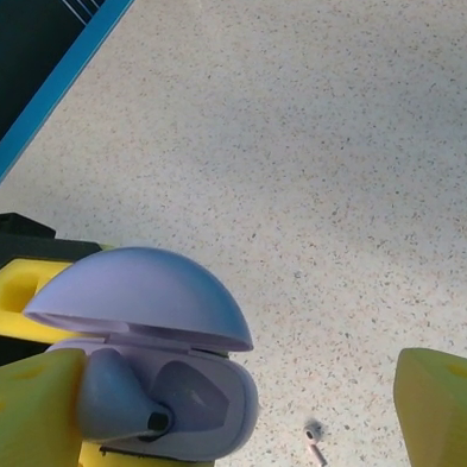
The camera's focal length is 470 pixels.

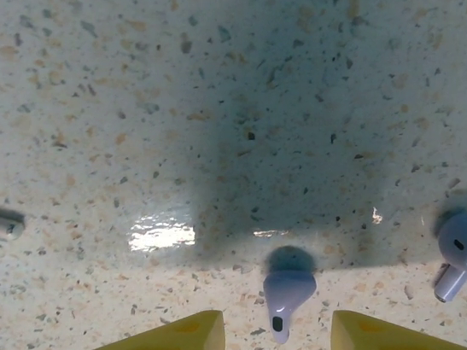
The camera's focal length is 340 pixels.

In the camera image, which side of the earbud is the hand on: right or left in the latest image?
left
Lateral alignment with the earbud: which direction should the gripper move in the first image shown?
left
